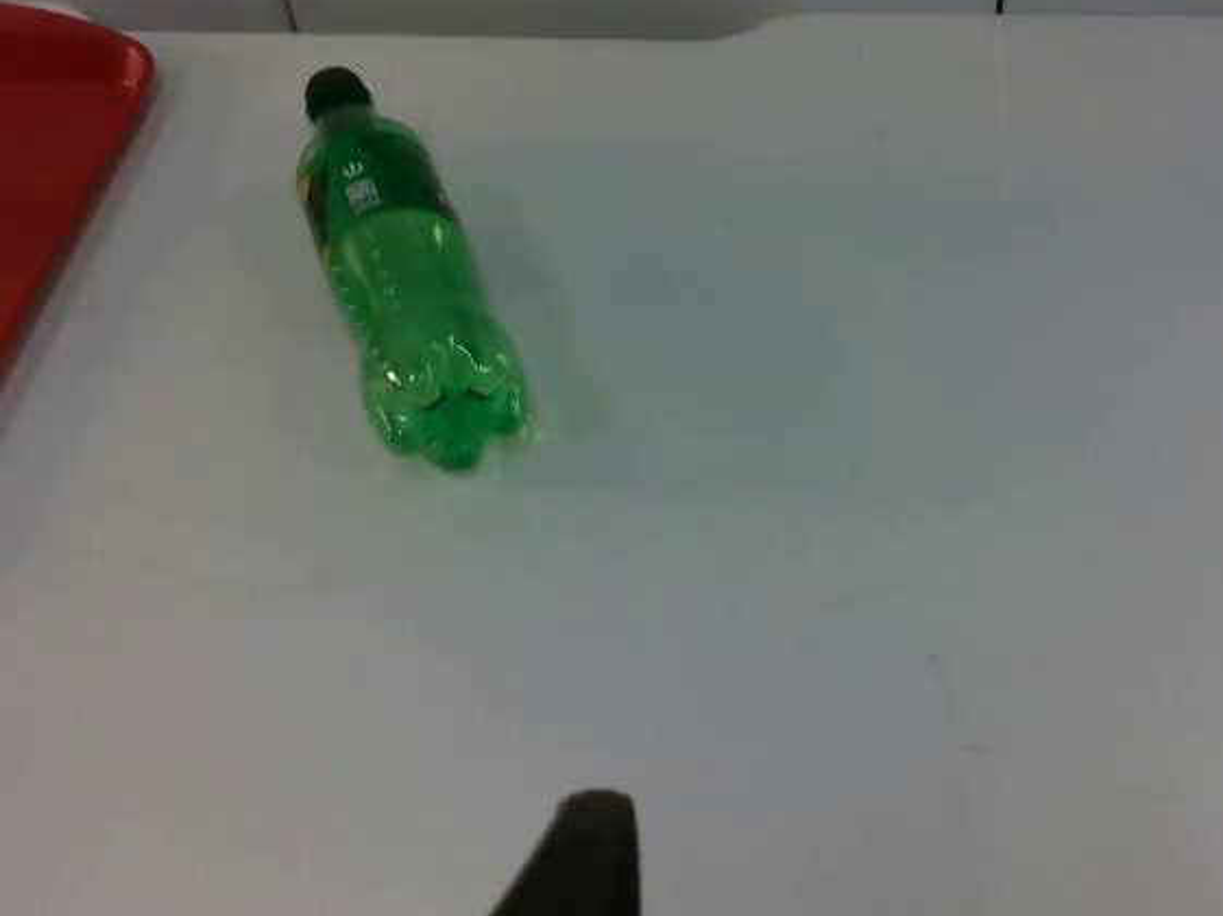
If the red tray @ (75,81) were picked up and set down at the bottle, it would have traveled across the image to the right.
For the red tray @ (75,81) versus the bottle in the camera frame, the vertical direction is up.
